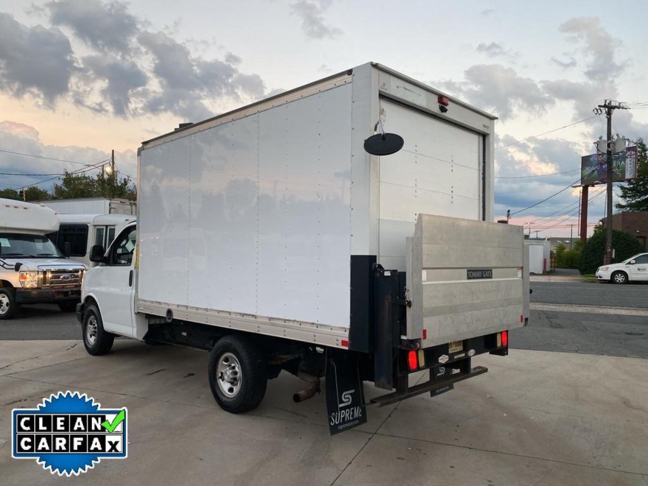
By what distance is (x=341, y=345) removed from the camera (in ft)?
13.3

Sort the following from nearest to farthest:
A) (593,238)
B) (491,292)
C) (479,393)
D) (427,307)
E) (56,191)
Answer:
(427,307) → (491,292) → (479,393) → (593,238) → (56,191)

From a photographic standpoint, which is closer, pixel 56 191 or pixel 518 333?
pixel 518 333

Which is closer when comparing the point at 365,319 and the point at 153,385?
the point at 365,319

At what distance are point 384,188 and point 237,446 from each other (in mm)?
2728

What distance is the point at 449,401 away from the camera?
5871 mm

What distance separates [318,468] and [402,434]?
3.70 feet

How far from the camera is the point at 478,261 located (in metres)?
4.51

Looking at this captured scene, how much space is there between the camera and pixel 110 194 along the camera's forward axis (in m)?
39.4

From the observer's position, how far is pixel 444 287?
4.06 metres

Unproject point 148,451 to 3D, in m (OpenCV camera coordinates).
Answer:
(-1.59, 1.89, 4.34)

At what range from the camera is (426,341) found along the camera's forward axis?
3.89 m

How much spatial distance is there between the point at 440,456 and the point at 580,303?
42.9 feet

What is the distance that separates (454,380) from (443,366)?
34cm

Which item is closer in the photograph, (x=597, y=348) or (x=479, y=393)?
(x=479, y=393)

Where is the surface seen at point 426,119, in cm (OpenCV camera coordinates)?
(104, -125, 485)

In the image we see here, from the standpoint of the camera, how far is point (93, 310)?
787 centimetres

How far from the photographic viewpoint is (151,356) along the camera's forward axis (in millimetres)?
8078

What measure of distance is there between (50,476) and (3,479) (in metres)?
0.34

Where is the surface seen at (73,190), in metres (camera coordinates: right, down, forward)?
(-21.77, -4.59, 41.56)

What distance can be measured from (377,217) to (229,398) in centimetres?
269

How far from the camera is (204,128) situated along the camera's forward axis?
5.66 metres

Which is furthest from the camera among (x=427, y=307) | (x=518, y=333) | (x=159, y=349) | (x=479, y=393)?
(x=518, y=333)
